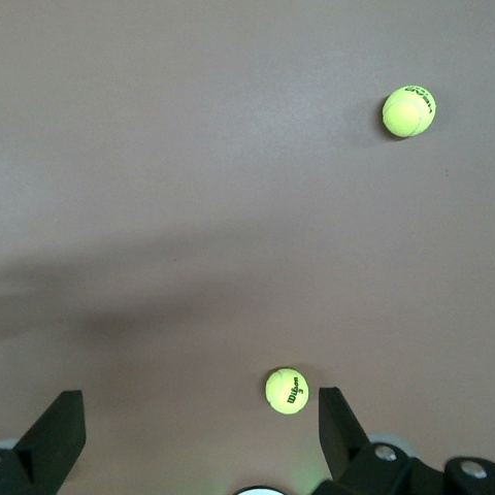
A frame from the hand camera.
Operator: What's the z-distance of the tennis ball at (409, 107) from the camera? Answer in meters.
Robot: 0.523 m.
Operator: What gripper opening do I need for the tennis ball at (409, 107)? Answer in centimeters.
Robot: 6.6 cm.
